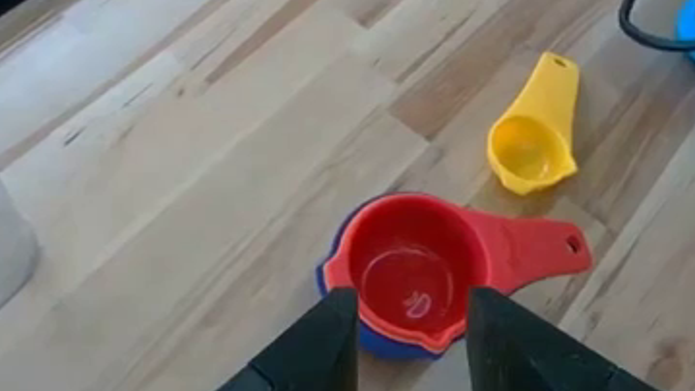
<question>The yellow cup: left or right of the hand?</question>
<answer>Confirmed: right.</answer>
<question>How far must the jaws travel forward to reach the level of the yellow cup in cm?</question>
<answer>Close to 30.9 cm.</answer>
